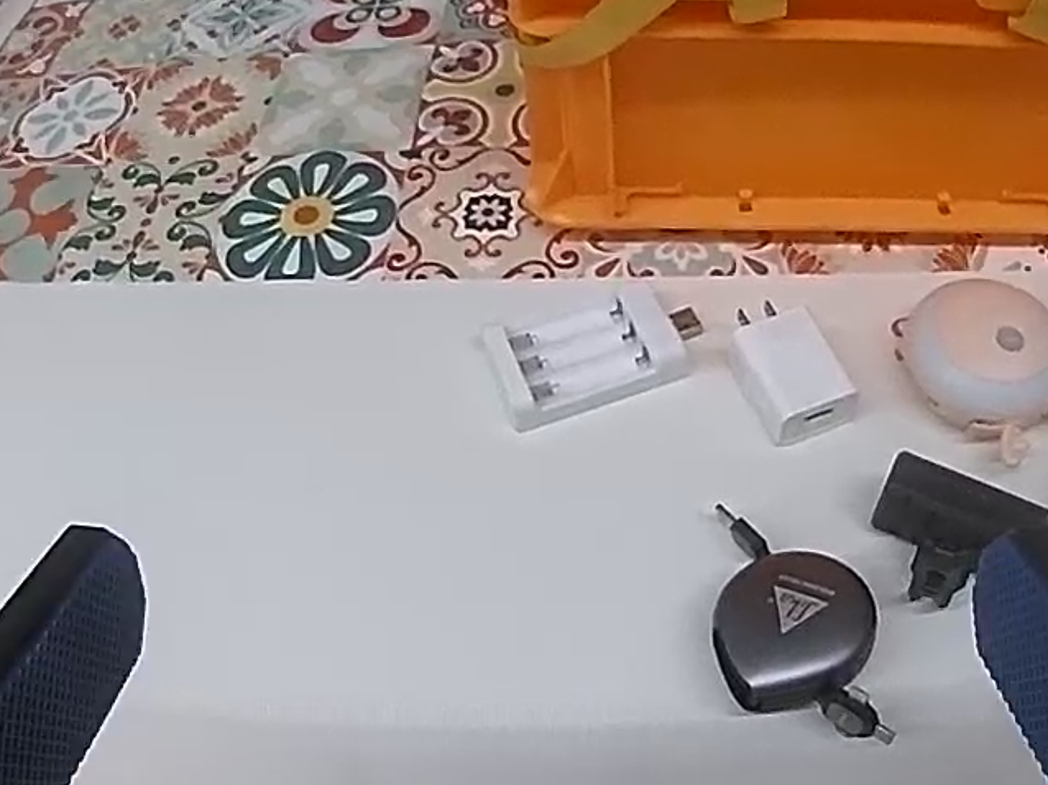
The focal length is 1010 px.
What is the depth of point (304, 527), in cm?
37.3
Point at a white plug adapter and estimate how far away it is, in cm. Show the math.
Position in the image: (794, 383)
Edge pixels: (764, 320), (820, 431)
Size in pixels = √((820 - 764)² + (431 - 320)²) = 124 px
True size ≈ 5.0 cm
Depth = focal length · true size / size in pixels = 1010 · 5.0 / 124 = 40.7 cm
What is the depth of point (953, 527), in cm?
32.3
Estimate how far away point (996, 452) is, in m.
0.37
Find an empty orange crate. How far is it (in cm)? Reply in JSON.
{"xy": [835, 30], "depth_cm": 37.8}
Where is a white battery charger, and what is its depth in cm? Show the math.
Position in the image: (588, 358)
Edge pixels: (499, 383), (680, 329)
Size in pixels = √((680 - 499)² + (383 - 329)²) = 189 px
True size ≈ 7.7 cm
Depth = focal length · true size / size in pixels = 1010 · 7.7 / 189 = 41.1 cm
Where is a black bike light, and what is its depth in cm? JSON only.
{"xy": [958, 506], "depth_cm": 32.8}
